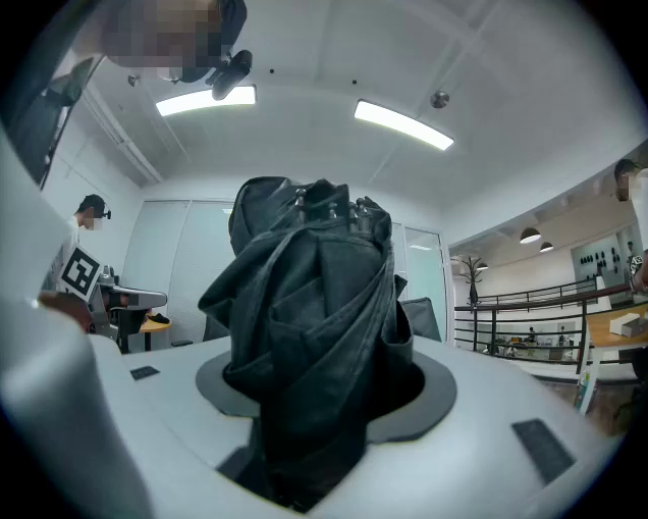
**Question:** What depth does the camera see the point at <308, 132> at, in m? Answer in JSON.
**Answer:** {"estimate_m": 1.92}

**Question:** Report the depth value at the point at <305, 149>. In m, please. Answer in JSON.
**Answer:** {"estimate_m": 2.19}

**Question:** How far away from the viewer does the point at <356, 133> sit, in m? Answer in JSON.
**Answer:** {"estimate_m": 1.90}

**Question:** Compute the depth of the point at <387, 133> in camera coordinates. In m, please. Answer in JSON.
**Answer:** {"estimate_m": 1.82}

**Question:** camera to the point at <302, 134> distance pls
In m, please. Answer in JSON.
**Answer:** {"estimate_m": 1.95}

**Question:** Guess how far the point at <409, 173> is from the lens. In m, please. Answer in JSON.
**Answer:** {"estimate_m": 2.48}

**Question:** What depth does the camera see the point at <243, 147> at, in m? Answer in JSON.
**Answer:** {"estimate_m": 2.01}

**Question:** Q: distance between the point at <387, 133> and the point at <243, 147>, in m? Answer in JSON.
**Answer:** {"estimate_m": 2.29}

